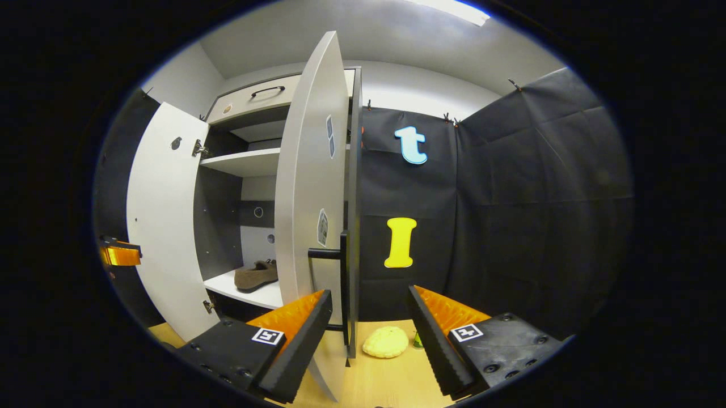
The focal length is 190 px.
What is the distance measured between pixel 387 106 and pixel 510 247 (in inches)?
46.29

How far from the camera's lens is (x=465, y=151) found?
2.848 feet

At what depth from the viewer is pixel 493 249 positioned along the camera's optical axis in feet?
2.074

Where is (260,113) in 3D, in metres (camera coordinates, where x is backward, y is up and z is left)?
(-0.396, 0.319, 0.307)

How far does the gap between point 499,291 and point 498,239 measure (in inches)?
10.50

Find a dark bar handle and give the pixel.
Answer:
[334,253]

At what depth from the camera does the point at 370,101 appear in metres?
0.986

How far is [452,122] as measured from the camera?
96.6 centimetres

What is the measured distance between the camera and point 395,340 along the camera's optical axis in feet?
1.643

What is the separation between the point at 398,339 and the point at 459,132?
126.8cm

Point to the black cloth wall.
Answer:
(510, 215)

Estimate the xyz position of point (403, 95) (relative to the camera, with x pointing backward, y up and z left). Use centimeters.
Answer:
(-107.2, 95.7, -29.4)

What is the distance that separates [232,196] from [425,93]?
4.921 ft

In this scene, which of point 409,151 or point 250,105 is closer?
point 250,105

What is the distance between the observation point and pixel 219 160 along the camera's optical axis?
0.396 metres

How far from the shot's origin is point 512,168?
0.559m

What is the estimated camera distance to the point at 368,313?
34.87 inches

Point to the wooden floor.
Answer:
(374, 380)

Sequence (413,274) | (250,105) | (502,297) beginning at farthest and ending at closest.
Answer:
(413,274) > (502,297) > (250,105)

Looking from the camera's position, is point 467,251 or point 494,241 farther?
point 467,251
